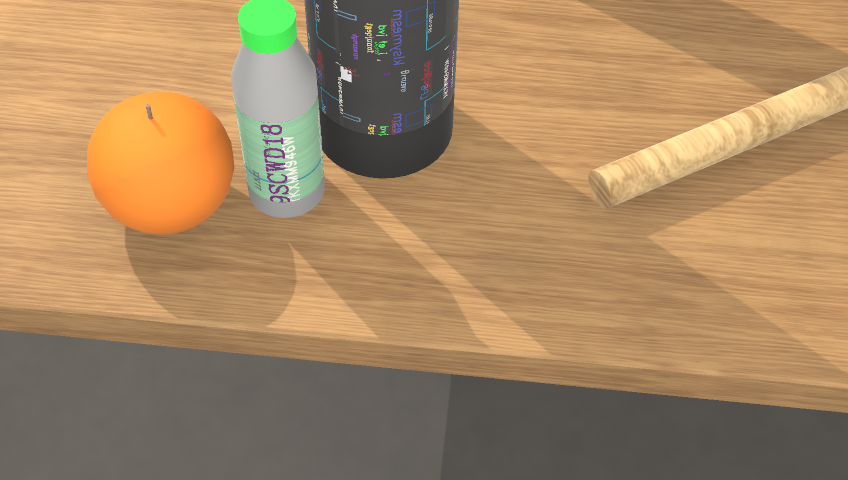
The bottle at pixel x=277, y=111 sits 68.3 cm from the camera.
From point x=379, y=56 to point x=536, y=186 it is 14.2 cm.
The Euclidean distance from point x=222, y=72 to the bottle at pixel x=277, y=111 measures 16.1 cm.
The scene depth at point x=814, y=0 is 88.0 cm.
Judging by eye, point x=299, y=175 is 73.0 cm from the camera.
The z-distance from the camera to point x=536, y=186 is 77.5 cm.
From the lens, point x=379, y=56 is about 69.3 cm away.
The distance from the camera to point x=319, y=132 comes out to 72.5 cm.
